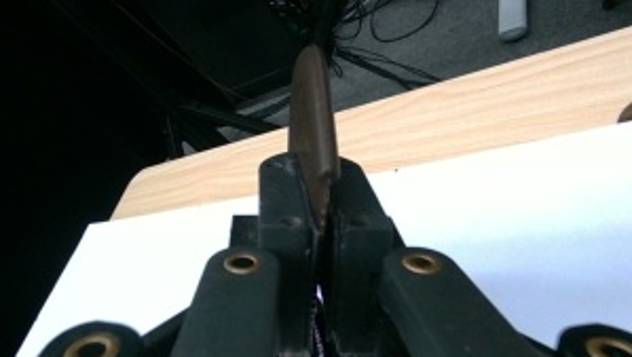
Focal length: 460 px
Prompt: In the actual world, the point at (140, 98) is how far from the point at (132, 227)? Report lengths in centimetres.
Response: roughly 104.8 cm

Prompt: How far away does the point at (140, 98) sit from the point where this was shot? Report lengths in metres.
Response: Close to 1.407 m.

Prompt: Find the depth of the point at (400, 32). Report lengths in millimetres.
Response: Roughly 1592 mm.

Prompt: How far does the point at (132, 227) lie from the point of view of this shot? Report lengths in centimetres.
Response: Maybe 47.4 cm.

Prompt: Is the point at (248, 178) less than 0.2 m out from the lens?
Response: no

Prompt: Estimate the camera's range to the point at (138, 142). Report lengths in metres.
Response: Roughly 1.525 m.

